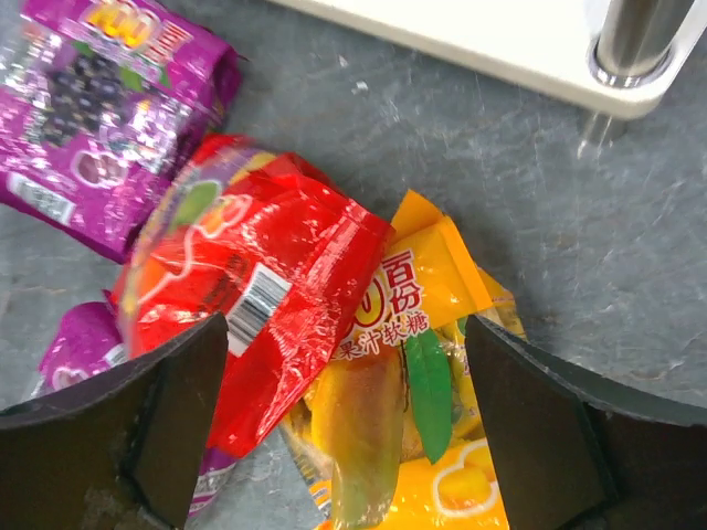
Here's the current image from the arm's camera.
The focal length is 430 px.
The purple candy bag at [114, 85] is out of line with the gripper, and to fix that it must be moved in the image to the right.
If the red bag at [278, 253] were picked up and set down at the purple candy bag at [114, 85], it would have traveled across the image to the left.
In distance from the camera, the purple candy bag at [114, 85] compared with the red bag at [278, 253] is farther.
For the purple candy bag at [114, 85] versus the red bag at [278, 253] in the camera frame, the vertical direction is up.
